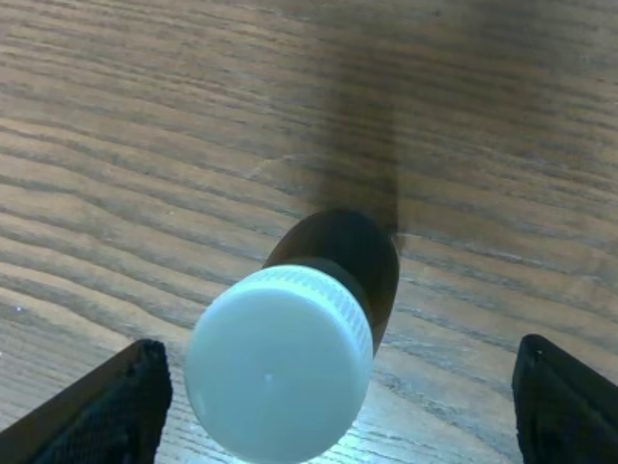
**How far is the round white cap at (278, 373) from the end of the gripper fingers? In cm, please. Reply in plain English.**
The distance separating the round white cap at (278, 373) from the fingertips is 2.0 cm.

